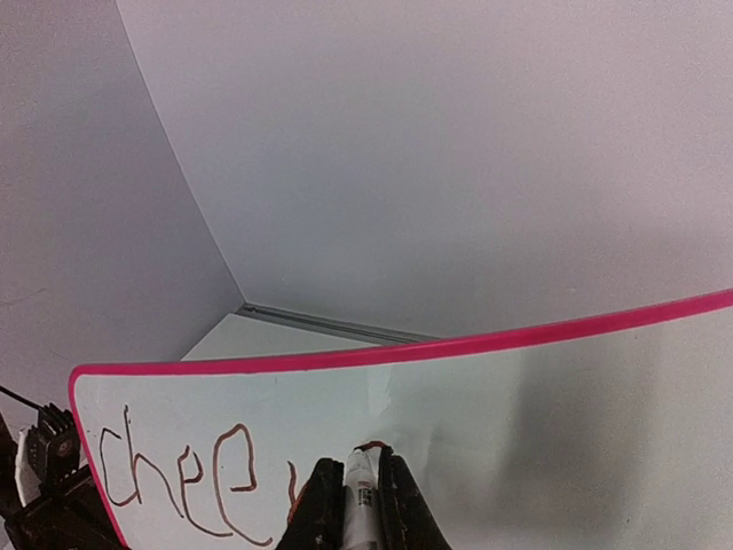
Quick one: depth of the surface at (237, 146)?
=> It's about 55.0 cm away.
Which object has the greater depth, the white marker near (360, 504) or the surface at (189, 501)?
=> Probably the surface at (189, 501).
How far away from the viewer does the surface at (190, 178) sit?
=> 67.3 cm or so.
